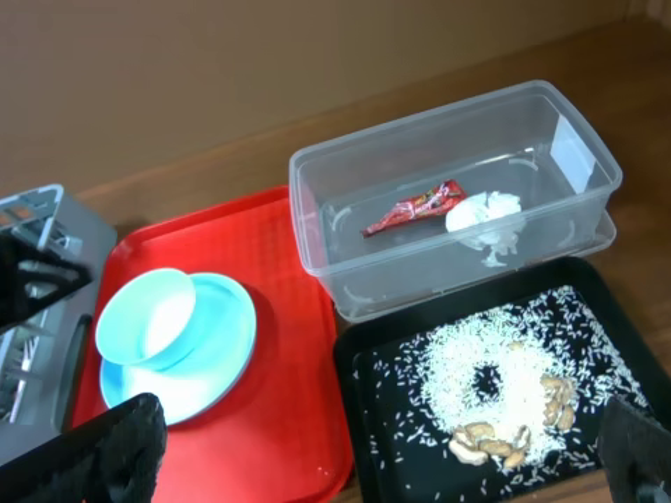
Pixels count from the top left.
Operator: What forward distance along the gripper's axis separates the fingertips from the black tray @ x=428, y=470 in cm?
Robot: 20.9
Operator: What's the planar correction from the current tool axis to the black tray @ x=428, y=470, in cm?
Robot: 4.0 right, 26.9 down
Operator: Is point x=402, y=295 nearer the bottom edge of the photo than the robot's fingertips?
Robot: no
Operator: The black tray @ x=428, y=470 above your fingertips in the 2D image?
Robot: no
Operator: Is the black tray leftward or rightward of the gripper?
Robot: right
